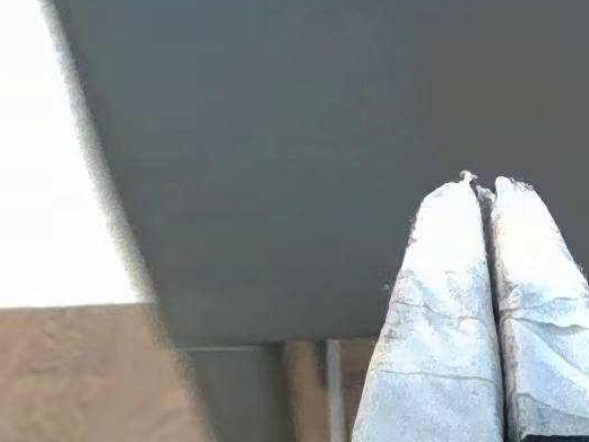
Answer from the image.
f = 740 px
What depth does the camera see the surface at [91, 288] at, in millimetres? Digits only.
1213
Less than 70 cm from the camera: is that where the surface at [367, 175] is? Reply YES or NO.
YES
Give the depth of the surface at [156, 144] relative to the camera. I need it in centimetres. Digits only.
29.0
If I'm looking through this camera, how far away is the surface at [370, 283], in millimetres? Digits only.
325
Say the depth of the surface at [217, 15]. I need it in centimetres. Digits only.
25.4
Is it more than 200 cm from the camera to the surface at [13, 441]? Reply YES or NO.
NO
